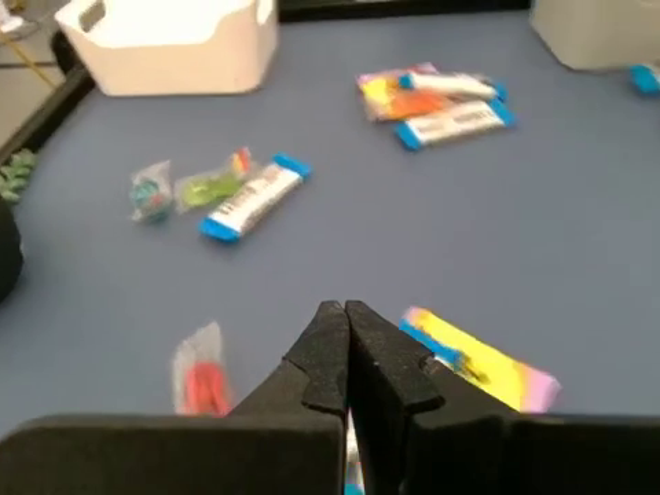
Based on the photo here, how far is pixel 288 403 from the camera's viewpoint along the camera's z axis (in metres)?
0.060

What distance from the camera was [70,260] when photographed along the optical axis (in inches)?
11.92

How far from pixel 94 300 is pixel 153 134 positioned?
18.8cm

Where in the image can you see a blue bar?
[447,354]

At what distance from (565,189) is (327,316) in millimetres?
279

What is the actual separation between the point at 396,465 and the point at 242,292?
0.715ft

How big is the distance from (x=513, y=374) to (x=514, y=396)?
1.1cm

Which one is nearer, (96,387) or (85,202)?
(96,387)

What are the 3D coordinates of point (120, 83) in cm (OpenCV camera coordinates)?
(-21.3, -16.7, 43.9)

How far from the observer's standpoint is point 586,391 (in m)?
0.220

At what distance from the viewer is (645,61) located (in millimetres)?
400

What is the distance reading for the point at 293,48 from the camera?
0.493m

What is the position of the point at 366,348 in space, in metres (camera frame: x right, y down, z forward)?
(0.006, 0.018, 0.080)

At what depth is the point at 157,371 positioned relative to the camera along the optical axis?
24.1 centimetres

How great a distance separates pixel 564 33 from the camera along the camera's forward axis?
0.408 metres

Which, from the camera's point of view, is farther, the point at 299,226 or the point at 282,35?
the point at 282,35

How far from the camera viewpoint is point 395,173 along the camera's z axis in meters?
0.338
